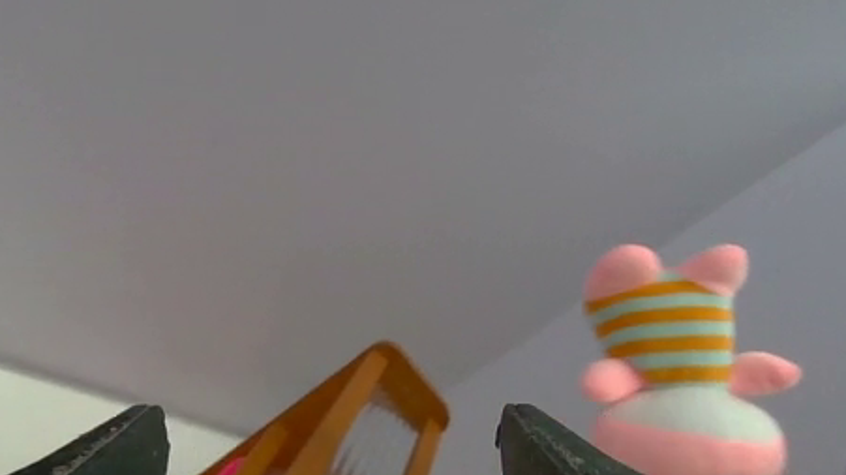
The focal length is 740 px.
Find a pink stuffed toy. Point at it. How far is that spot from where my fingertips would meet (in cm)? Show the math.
Where the fingertips would meet: pixel (332, 417), depth ≈ 14.9 cm
Pink stuffed toy: pixel (670, 382), depth ≈ 44.8 cm
Forward = object depth − fingertip depth = 44.8 − 14.9 = 29.9 cm
Right of the fingertips ≈ 19.5 cm
Down from the fingertips ≈ 1.1 cm
Straight-line distance = √(forward² + right² + down²) = √(29.9² + 19.5² + 1.1²) = 35.7 cm
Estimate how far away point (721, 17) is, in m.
0.669
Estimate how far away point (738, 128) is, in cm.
79.9
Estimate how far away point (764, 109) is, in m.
0.789
